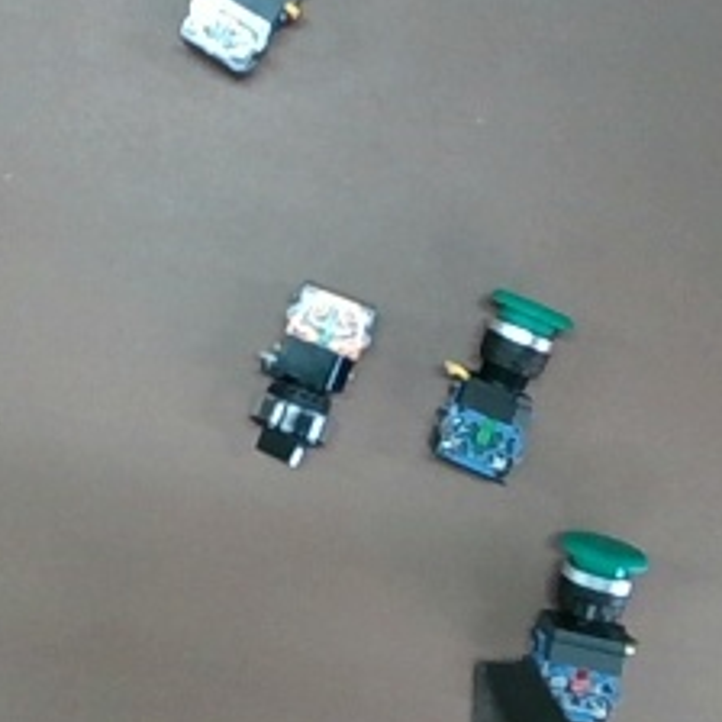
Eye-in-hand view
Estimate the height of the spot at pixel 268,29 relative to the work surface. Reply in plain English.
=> The spot at pixel 268,29 is 2.5 cm above the work surface.
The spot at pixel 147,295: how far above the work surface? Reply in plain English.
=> Relative to the work surface, the height of the spot at pixel 147,295 is 0.0 cm.
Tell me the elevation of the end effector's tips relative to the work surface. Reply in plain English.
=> The tool tip's height over the work surface is 40.0 cm.
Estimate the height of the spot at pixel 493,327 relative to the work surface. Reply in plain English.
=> Measured up from the work surface, the spot at pixel 493,327 is at 2.1 cm.
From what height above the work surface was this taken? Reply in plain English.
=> The camera is 56.3 cm above the work surface.
